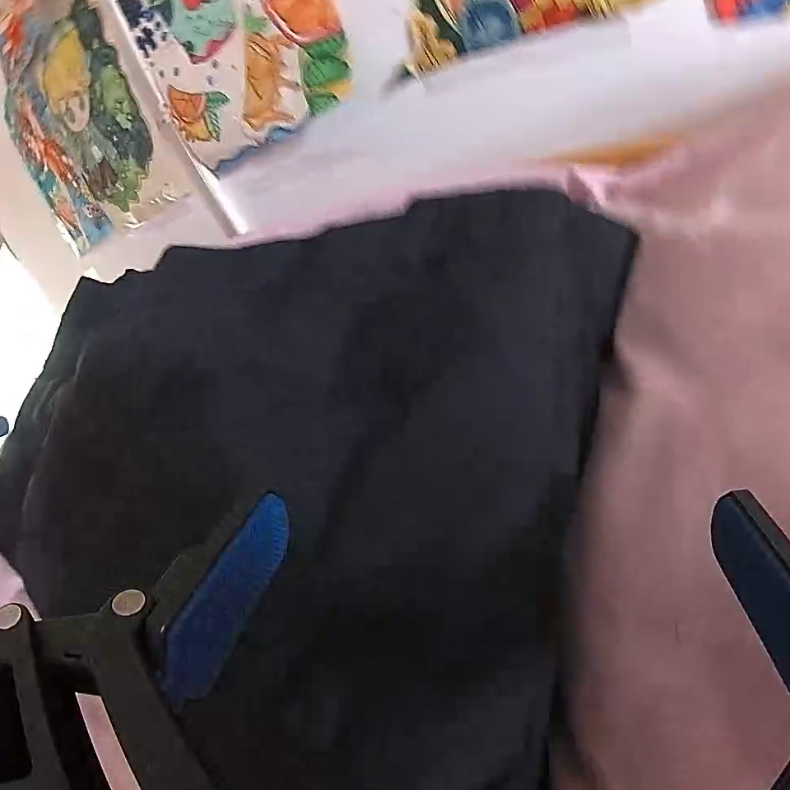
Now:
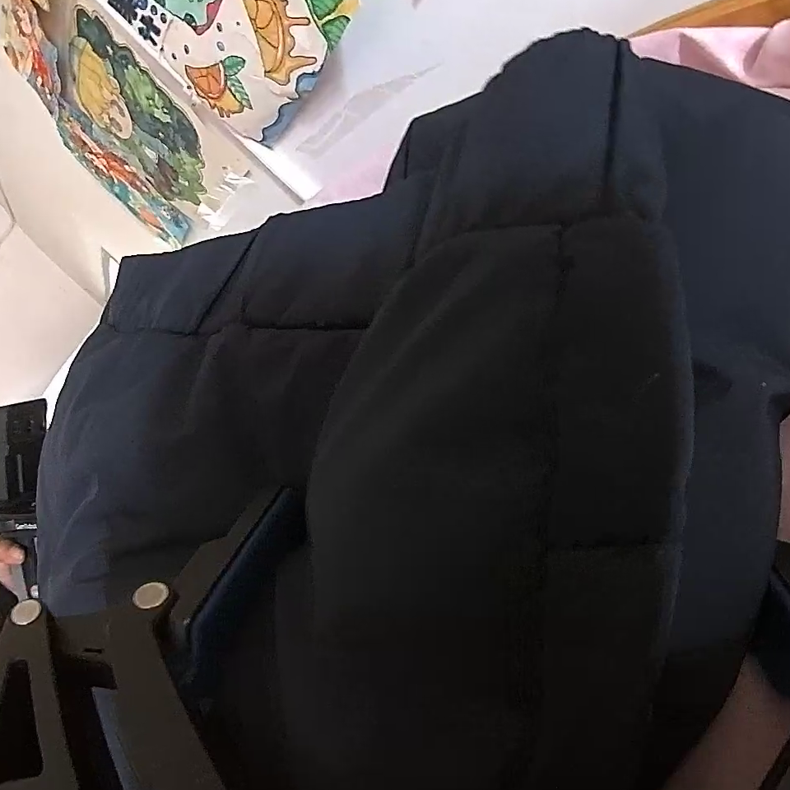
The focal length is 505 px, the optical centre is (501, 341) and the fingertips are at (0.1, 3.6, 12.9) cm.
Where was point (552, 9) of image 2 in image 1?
[480, 128]
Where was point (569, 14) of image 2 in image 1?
[491, 134]
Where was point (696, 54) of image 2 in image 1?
[577, 187]
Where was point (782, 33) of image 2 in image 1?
[633, 180]
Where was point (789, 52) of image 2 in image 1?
[634, 191]
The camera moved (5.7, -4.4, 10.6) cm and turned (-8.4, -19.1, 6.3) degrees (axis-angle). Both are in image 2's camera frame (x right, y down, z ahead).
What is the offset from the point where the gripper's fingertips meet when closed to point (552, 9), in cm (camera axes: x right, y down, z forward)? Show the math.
Match in image 1: (480, 128)
Lens distortion: too large to triangulate
Estimated depth: about 24.6 cm
Right of the camera: about 3.0 cm
Down from the camera: about -19.3 cm
From the fingertips = (right, down, depth) - fingertips = (3.0, -19.3, 24.6) - (0.1, 3.6, 12.9) = (2.9, -22.9, 11.7) cm
Would closing now pinch that exact spot? no
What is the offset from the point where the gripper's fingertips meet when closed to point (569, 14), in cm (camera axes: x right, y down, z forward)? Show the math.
Match in image 1: (491, 134)
Lens distortion: too large to triangulate
Estimated depth: about 24.5 cm
Right of the camera: about 3.9 cm
Down from the camera: about -18.9 cm
From the fingertips = (right, down, depth) - fingertips = (3.9, -18.9, 24.5) - (0.1, 3.6, 12.9) = (3.8, -22.5, 11.6) cm
Would closing now pinch that exact spot? no
